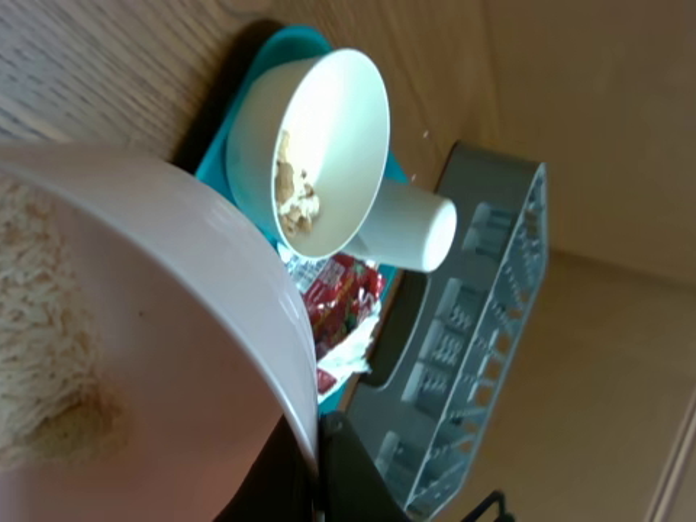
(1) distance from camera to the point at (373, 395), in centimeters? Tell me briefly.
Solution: Its depth is about 55.2 cm.
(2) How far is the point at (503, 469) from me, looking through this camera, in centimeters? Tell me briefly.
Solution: Depth: 112.6 cm.
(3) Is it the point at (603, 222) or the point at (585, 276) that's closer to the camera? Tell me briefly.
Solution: The point at (603, 222) is nearer.
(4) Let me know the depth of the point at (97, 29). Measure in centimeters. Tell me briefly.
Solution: It's roughly 18.2 cm from the lens.
